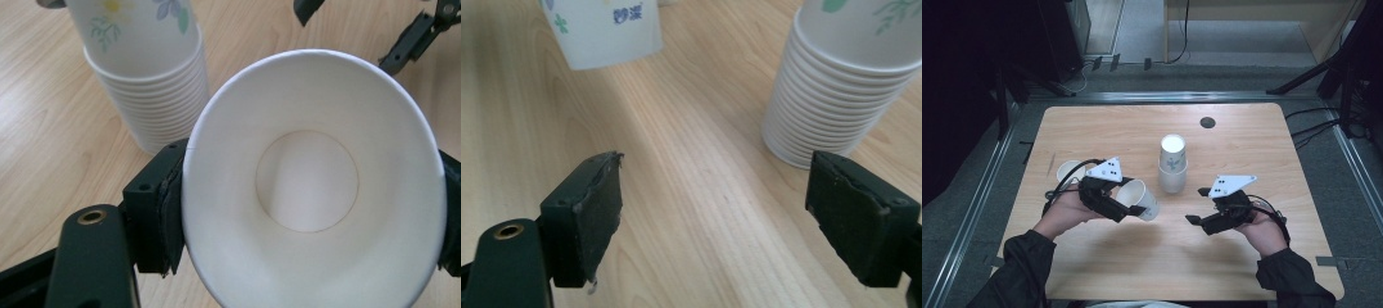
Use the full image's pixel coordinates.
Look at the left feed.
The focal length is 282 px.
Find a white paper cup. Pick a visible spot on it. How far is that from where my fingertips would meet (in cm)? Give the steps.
Where the fingertips would meet: pixel (292, 168), depth ≈ 11.2 cm
White paper cup: pixel (313, 185), depth ≈ 10.8 cm
Ahead = object depth - fingertip depth = 10.8 - 11.2 = -0.4 cm
Right of the fingertips ≈ 0.8 cm
Down from the fingertips ≈ 0.6 cm
Straight-line distance = √(ahead² + right² + down²) = √((-0.4)² + 0.8² + 0.6²) = 1.1 cm
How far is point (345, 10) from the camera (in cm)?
37.4
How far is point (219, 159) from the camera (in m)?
0.090
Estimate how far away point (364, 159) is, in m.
0.099
